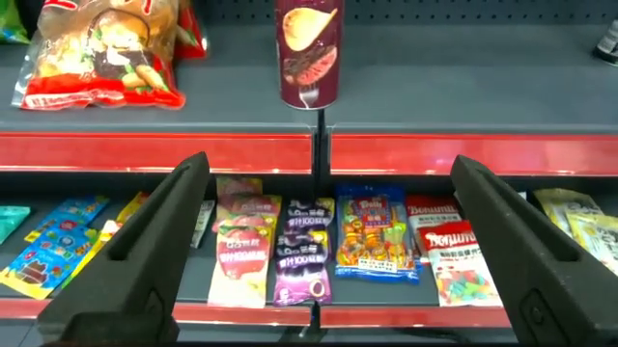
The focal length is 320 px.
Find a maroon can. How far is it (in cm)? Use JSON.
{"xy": [308, 53], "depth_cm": 29.3}
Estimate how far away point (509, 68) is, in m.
0.402
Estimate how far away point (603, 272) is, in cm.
7.4
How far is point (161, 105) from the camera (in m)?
0.342
